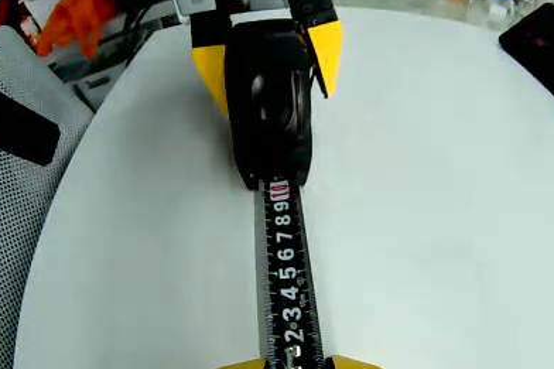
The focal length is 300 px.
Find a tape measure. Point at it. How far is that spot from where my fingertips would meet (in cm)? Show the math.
Where the fingertips would meet: at (308, 348), depth ≈ 12.5 cm
Tape measure: at (293, 349), depth ≈ 11.4 cm
Ahead = object depth - fingertip depth = 11.4 - 12.5 = -1.1 cm
Right of the fingertips ≈ -0.7 cm
Down from the fingertips ≈ -0.5 cm
Straight-line distance = sqrt(ahead^2 + right^2 + down^2) = sqrt((-1.1)^2 + (-0.7)^2 + (-0.5)^2) = 1.4 cm
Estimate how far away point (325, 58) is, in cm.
16.7
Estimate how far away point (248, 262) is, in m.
0.16
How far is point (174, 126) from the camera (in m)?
0.23
